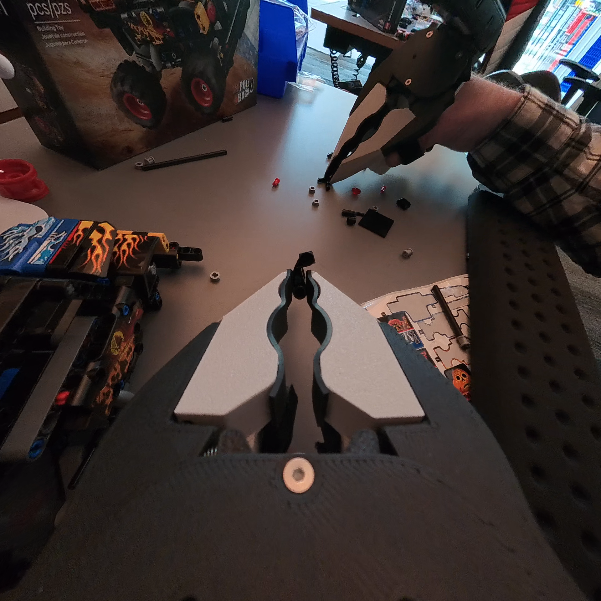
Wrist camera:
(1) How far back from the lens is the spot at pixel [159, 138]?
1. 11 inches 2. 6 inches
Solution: 1
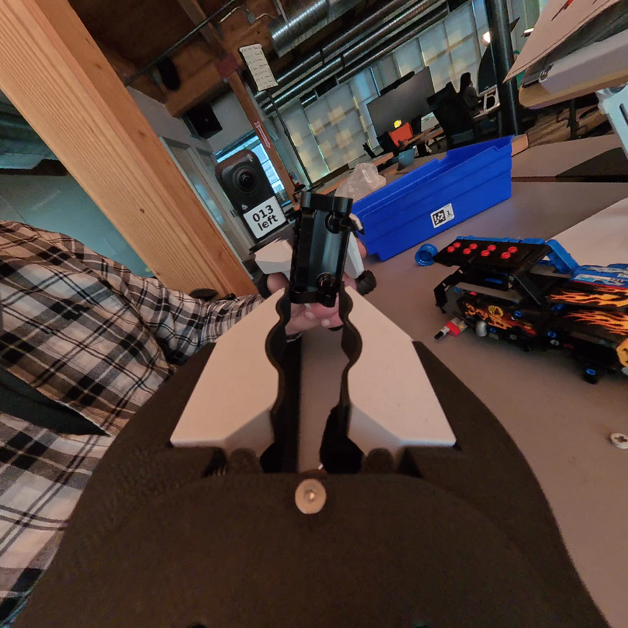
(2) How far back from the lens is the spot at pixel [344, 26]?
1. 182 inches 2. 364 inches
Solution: 1
